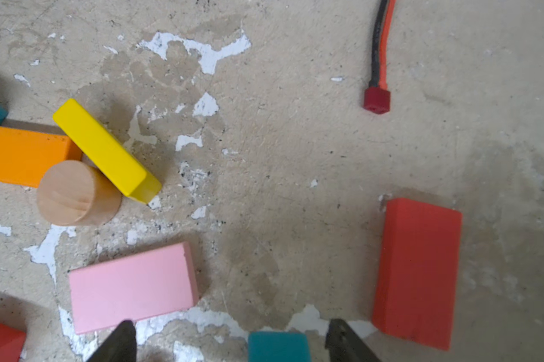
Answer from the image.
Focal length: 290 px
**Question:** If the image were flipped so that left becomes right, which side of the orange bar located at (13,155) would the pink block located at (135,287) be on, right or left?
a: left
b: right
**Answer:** a

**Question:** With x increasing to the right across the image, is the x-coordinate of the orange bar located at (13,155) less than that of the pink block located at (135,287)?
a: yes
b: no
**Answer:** a

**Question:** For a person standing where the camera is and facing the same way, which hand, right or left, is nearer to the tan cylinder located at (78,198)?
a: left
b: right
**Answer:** a

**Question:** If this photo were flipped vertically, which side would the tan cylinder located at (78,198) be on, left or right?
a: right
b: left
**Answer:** b

